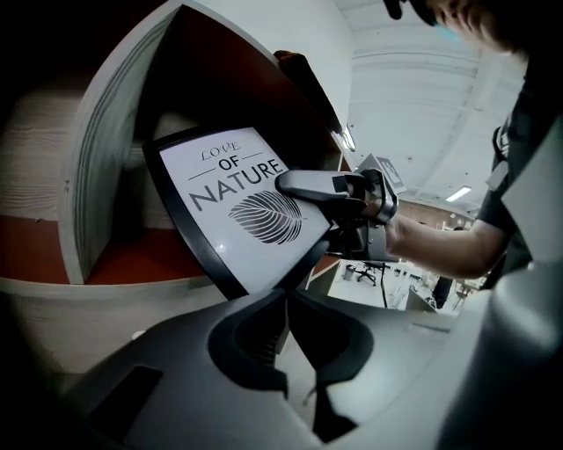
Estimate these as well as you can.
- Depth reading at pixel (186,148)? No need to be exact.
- About 109 mm
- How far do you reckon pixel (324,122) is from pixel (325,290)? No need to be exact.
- About 558 mm
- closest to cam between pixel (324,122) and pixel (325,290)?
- Pixel (324,122)
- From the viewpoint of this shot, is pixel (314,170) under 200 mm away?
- Yep
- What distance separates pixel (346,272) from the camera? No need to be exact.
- About 3374 mm
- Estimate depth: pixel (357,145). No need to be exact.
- About 2620 mm
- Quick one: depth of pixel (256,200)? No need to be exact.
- About 127 mm
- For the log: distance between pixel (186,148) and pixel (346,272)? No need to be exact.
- About 4006 mm
